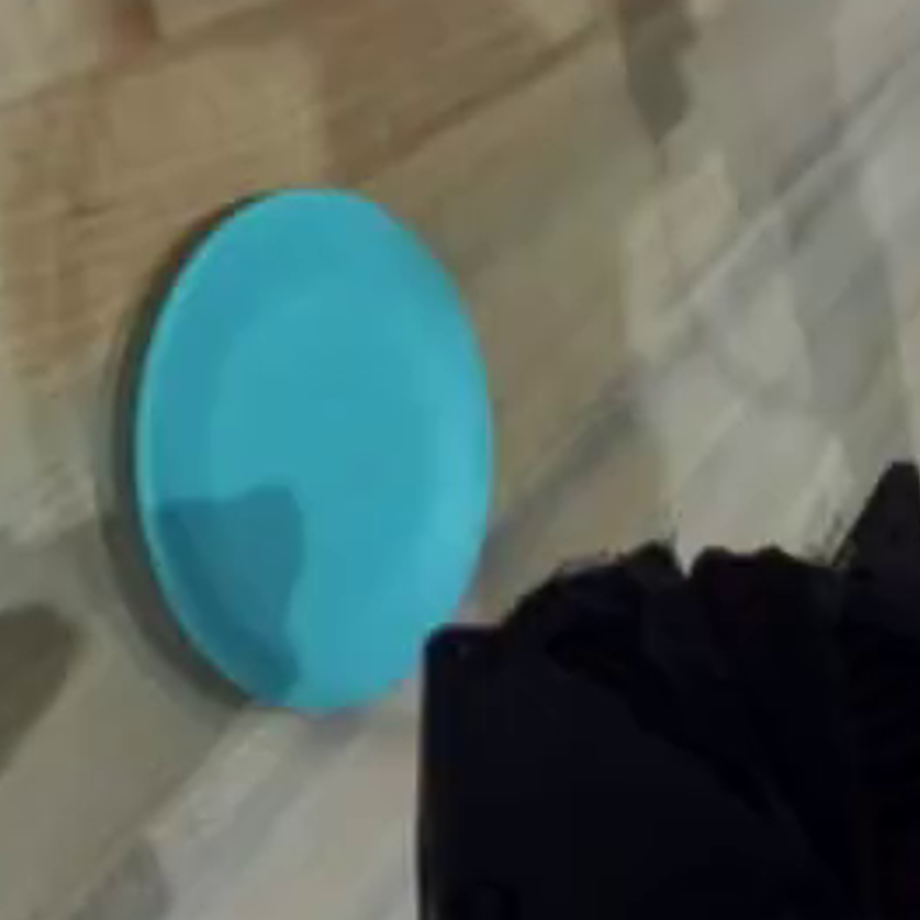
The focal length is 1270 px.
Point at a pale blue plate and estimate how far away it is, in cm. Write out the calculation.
Position in the image: (313, 439)
Endpoints: (313, 190), (313, 708)
Span in the image = 708 − 190 = 518 px
True span ≈ 11.3 cm
Distance = focal length × true span / span in the image = 1270 × 11.3 / 518 = 27.7 cm
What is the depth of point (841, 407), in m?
0.540
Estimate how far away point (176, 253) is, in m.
0.257
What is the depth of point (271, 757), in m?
0.279
